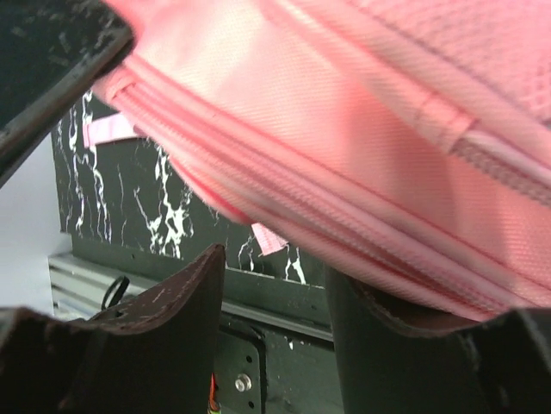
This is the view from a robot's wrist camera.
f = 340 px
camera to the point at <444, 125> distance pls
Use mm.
74 millimeters.
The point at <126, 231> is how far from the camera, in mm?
372 millimeters.
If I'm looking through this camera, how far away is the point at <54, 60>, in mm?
88 millimeters.
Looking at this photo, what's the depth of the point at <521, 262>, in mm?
85 millimeters.
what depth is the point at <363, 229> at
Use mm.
92 millimeters.
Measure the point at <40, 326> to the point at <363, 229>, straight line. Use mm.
74 millimeters.
